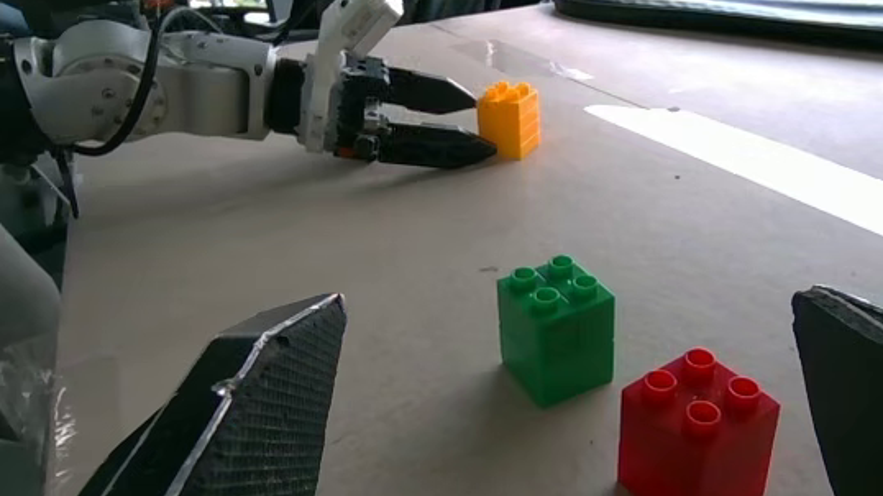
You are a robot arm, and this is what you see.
Looking from the bottom of the picture upward, is the green cube at pixel [555, 309] seen earlier than the red cube at pixel [698, 424]?
no
The red cube at pixel [698, 424] would linger in the frame longest under a pan in which direction, right or left?
right
